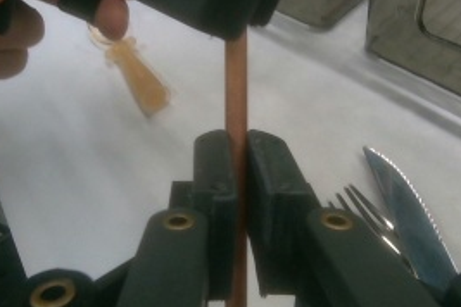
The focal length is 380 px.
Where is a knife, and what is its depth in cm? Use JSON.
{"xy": [415, 228], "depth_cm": 15.9}
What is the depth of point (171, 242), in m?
0.061
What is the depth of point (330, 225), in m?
0.067
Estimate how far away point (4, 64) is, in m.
0.170
